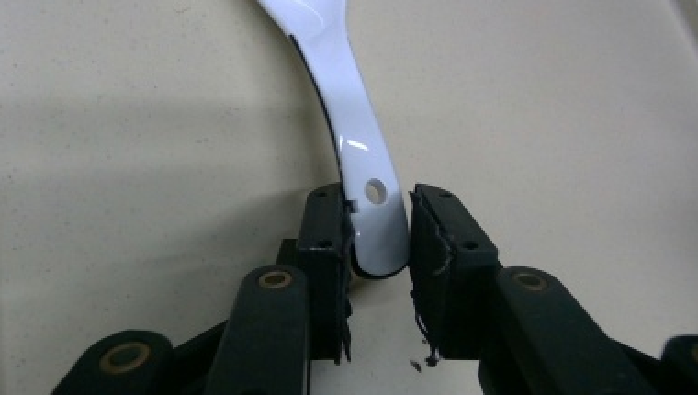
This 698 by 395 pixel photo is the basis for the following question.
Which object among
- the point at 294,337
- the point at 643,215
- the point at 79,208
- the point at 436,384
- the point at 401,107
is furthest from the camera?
the point at 643,215

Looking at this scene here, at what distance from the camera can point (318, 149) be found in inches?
4.71

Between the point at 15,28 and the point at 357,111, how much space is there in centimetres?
8.5

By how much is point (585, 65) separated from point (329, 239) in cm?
19.3

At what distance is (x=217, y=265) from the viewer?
0.096m

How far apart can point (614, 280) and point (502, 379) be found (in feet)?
0.391

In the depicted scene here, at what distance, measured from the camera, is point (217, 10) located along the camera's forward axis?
121mm

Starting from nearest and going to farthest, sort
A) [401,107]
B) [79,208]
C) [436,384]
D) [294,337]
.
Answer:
[294,337]
[79,208]
[436,384]
[401,107]

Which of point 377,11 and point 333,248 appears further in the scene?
point 377,11

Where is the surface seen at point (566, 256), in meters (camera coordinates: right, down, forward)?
(0.082, 0.022, 0.150)

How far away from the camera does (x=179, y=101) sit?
0.106m

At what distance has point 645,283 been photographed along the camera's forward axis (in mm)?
165

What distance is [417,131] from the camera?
139mm

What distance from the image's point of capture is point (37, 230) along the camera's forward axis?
0.271 feet

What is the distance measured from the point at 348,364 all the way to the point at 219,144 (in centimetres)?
6.7

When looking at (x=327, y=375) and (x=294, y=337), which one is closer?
(x=294, y=337)

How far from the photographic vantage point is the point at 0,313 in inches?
2.97

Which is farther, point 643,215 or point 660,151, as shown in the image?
point 660,151

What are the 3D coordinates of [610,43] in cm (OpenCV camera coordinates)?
(14.5, -8.5, 22.4)

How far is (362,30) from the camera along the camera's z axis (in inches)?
5.69

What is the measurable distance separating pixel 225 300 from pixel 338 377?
0.034 m

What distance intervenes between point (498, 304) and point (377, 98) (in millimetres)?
87

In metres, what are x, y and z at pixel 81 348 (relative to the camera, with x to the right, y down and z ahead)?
(-0.055, 0.031, 0.079)
